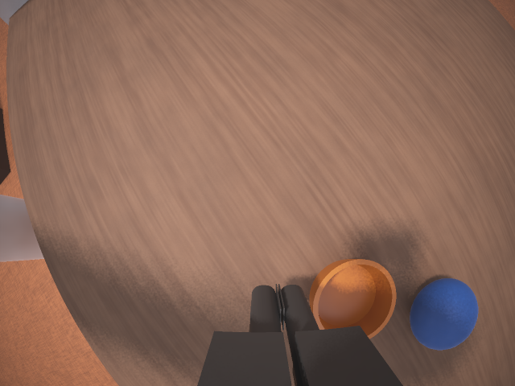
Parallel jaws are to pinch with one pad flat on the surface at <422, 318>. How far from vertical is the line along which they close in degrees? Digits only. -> 78
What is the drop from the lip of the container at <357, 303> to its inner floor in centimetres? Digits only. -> 2
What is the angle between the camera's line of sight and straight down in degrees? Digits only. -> 8
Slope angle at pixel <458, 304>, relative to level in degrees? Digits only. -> 36
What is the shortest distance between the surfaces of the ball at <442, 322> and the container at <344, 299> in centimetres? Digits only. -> 2
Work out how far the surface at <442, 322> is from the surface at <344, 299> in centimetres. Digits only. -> 8
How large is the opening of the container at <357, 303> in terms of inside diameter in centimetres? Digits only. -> 5
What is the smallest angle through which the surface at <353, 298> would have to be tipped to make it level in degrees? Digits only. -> 0
